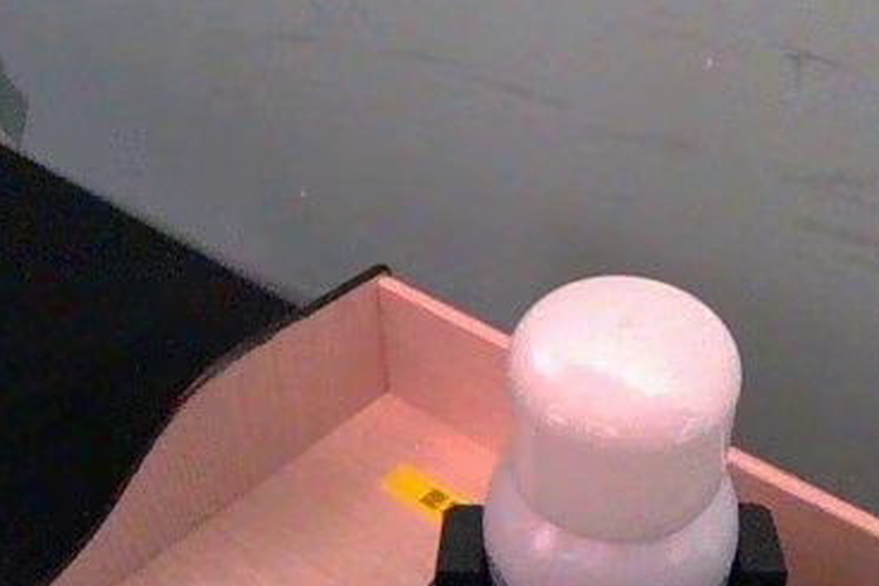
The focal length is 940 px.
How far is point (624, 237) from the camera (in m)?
0.392
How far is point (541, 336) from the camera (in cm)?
13.6
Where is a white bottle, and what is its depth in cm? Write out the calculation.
Position in the image: (612, 508)
Endpoints: (485, 510), (734, 514)
Span in pixels = sqrt((734 - 485)^2 + (514 - 510)^2) = 249 px
Physical span ≈ 3.8 cm
Distance = focal length * physical span / span in pixels = 940 * 3.8 / 249 = 14.3 cm
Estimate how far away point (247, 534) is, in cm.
31.1
